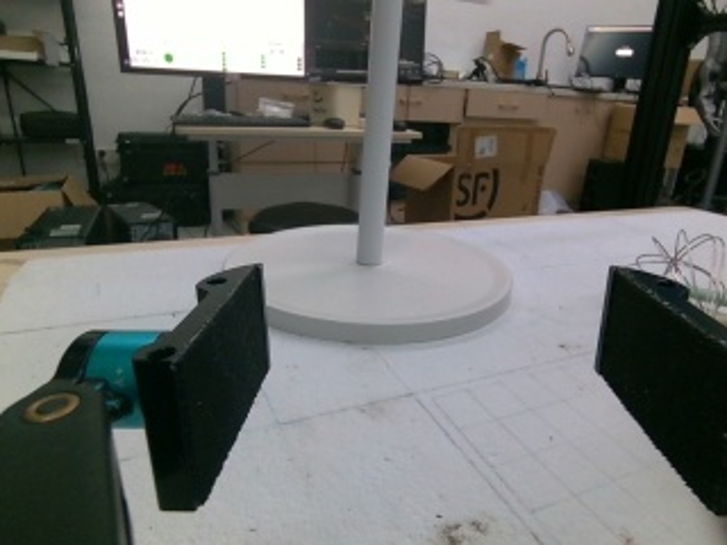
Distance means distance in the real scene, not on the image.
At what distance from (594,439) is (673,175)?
3.963 metres

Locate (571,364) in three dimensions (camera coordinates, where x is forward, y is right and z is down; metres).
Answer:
(0.261, 0.113, 0.050)

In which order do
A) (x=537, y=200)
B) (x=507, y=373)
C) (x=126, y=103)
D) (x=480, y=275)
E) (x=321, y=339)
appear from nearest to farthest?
(x=507, y=373), (x=321, y=339), (x=480, y=275), (x=537, y=200), (x=126, y=103)

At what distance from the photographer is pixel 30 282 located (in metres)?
0.340

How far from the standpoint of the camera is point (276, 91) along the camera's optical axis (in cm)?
196.6

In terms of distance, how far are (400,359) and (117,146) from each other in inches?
109.13

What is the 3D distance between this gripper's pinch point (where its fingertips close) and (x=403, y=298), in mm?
197

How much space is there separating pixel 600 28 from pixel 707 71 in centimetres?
81.3

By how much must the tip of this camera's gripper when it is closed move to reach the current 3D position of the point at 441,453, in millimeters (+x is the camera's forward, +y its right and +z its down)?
(81, 16, 64)

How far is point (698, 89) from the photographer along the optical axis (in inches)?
120.51

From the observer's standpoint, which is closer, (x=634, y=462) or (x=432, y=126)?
(x=634, y=462)

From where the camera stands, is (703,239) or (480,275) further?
(703,239)

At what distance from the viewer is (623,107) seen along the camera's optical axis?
3.246 m

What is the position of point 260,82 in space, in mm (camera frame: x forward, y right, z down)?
(1946, -402, -743)

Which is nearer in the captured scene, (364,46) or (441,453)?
(441,453)

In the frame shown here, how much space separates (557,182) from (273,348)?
3407 mm

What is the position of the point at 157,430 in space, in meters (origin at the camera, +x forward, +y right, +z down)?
(0.069, -0.028, 0.022)

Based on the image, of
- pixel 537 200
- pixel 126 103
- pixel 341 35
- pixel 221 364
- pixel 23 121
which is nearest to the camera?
pixel 221 364

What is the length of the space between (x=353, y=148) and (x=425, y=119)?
89.1 cm

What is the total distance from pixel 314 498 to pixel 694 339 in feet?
0.457

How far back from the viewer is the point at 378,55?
12.31 inches

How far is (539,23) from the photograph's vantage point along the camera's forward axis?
3405mm

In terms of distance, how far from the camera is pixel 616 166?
118.73 inches

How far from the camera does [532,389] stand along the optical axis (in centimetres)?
23.7

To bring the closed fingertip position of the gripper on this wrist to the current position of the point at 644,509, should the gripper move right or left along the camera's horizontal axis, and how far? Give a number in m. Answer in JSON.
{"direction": "right", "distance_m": 0.084}

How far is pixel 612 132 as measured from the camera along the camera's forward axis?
3.291m

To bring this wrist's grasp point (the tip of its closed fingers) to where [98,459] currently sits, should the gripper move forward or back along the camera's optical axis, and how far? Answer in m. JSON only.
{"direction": "back", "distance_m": 0.059}
